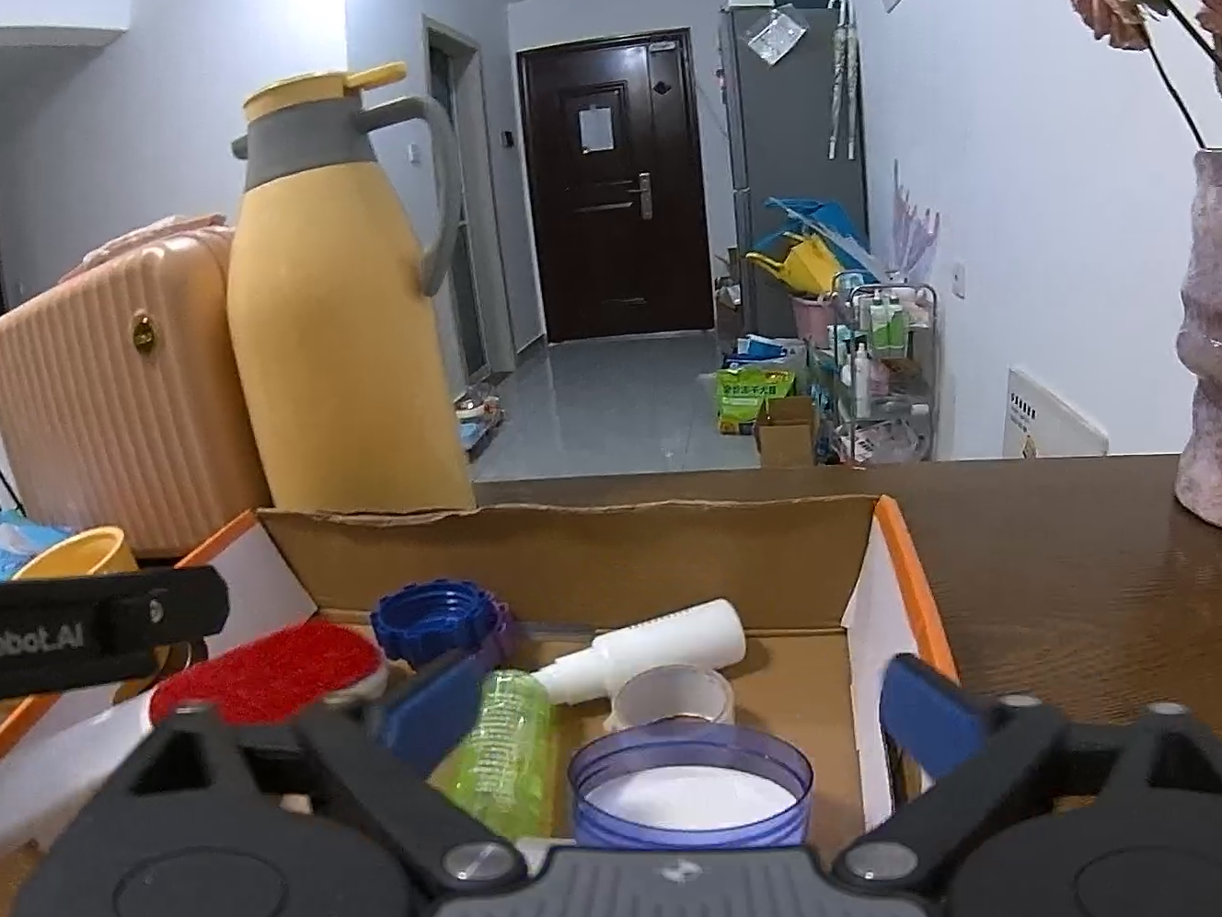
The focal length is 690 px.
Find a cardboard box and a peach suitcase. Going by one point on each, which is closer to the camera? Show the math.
Cardboard box: pixel (786, 422), depth ≈ 204.5 cm
Peach suitcase: pixel (111, 377), depth ≈ 34.5 cm
Depths: 34.5 < 204.5
Answer: peach suitcase
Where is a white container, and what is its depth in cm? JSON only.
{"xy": [705, 633], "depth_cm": 27.3}
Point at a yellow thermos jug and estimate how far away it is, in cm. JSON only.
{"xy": [331, 281], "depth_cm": 33.9}
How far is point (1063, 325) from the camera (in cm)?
103.4
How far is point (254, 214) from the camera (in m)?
0.33
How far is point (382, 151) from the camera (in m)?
2.42
